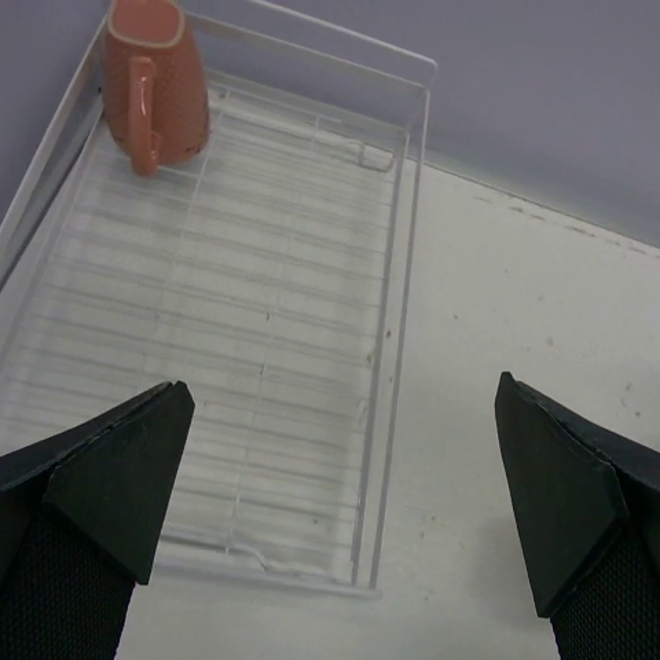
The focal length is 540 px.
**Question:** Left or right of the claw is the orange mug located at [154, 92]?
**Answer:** Left, I think.

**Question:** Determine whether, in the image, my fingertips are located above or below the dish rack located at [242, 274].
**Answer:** The fingertips appear below the dish rack located at [242, 274] in the image.

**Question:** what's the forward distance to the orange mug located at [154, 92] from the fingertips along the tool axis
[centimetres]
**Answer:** Estimated 29.7 cm.

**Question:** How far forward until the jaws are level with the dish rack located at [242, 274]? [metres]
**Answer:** Roughly 0.272 m ahead of the tips.

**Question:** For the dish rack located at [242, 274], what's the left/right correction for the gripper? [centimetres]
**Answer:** It's 9.8 cm to the left.

